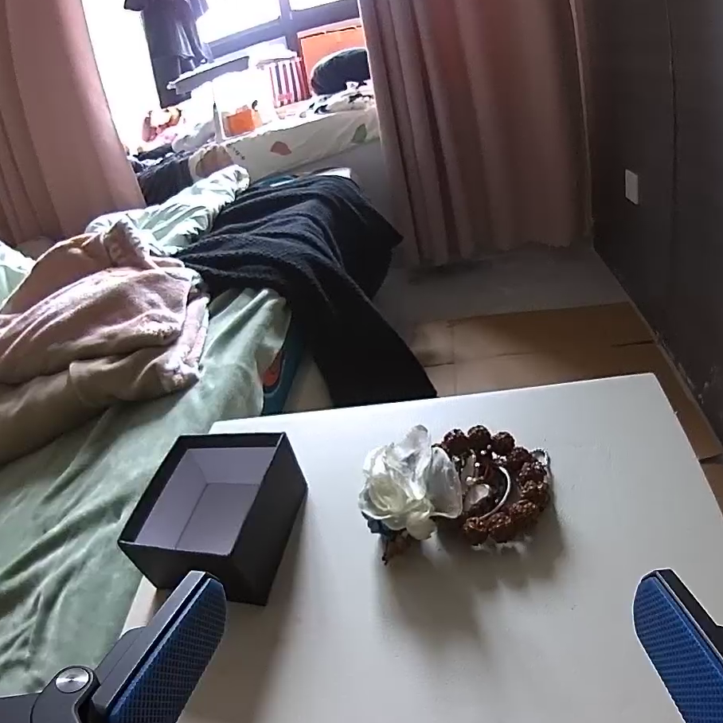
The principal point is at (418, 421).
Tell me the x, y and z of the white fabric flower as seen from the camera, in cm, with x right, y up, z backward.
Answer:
(-1.2, -2.8, -31.9)
